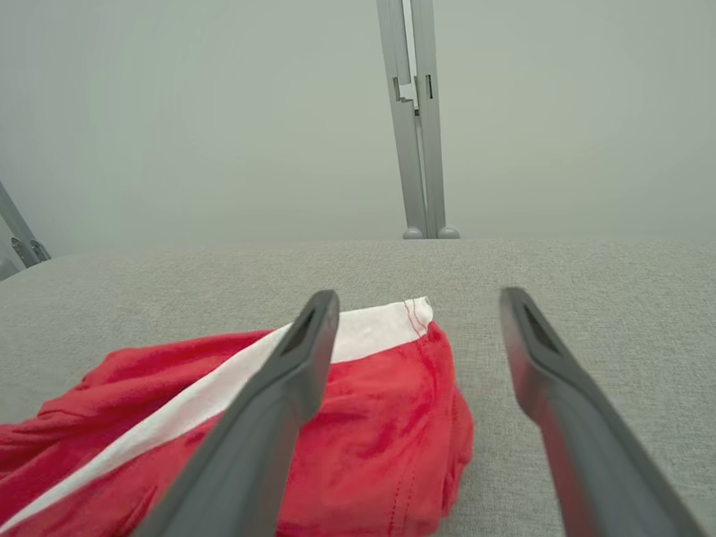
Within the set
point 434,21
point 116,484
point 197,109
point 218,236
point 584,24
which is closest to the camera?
point 116,484

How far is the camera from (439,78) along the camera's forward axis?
610mm

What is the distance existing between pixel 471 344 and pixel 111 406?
0.710ft

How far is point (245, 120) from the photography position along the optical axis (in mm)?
744

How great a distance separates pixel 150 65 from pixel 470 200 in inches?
24.13

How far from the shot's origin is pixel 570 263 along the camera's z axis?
1.148 feet

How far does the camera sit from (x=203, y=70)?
71.8cm

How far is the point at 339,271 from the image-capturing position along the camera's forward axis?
1.324 ft

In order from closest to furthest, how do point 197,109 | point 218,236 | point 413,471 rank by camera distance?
1. point 413,471
2. point 197,109
3. point 218,236

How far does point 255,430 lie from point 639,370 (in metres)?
0.256

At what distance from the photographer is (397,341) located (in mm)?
225

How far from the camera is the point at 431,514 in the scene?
0.510ft

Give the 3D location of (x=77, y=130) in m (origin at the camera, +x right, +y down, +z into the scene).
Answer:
(-0.569, -0.281, 0.871)

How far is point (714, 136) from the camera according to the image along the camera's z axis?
0.523 metres

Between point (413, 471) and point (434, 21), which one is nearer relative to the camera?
point (413, 471)

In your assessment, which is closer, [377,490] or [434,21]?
[377,490]

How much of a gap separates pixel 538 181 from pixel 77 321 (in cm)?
64.1

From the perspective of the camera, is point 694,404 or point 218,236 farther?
point 218,236

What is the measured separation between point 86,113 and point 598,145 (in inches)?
37.24

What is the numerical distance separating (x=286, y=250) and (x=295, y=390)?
0.396 m

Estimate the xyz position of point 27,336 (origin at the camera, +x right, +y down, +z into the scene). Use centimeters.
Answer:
(-31.0, 6.4, 40.5)

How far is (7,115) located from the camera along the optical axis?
35.38 inches

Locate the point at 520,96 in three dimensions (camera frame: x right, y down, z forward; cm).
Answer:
(24.6, -26.1, 58.4)
